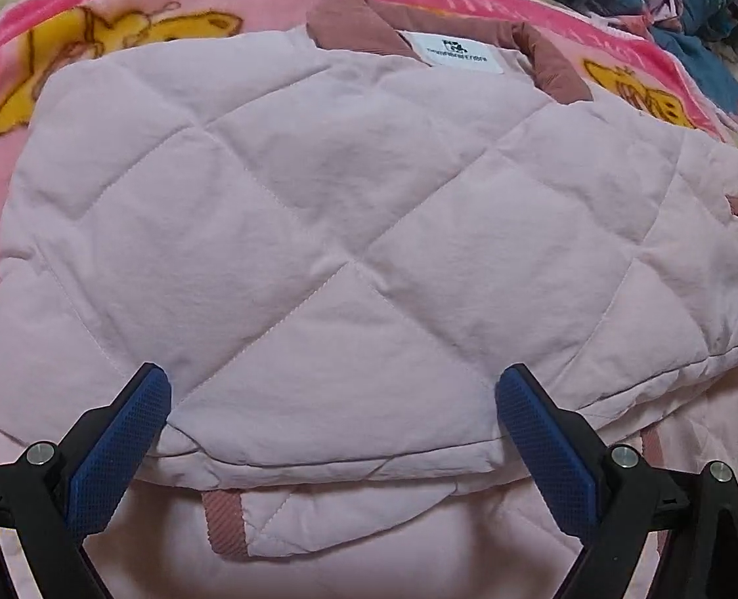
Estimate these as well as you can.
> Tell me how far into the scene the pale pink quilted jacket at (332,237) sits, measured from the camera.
117 millimetres
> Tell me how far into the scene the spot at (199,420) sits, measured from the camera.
97 millimetres
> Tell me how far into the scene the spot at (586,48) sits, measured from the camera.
404 millimetres
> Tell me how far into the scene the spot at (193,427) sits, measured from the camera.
96 millimetres
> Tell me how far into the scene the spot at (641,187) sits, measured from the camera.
151 millimetres
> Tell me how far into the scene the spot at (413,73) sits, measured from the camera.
160 millimetres
